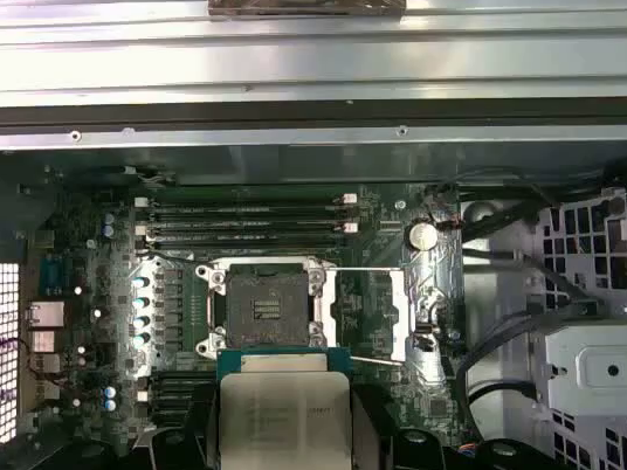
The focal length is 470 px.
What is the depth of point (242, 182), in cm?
34.3
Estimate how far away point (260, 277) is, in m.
0.334
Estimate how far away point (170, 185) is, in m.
0.344
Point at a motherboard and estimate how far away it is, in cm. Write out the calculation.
Location: (167, 276)
Edges: (31, 320), (462, 310)
Apparent span = √((462 − 31)² + (320 − 310)²) = 431 px
Real span ≈ 29.9 cm
Distance from the camera = focal length × real span ÷ apparent span = 470 × 29.9 ÷ 431 = 32.6 cm
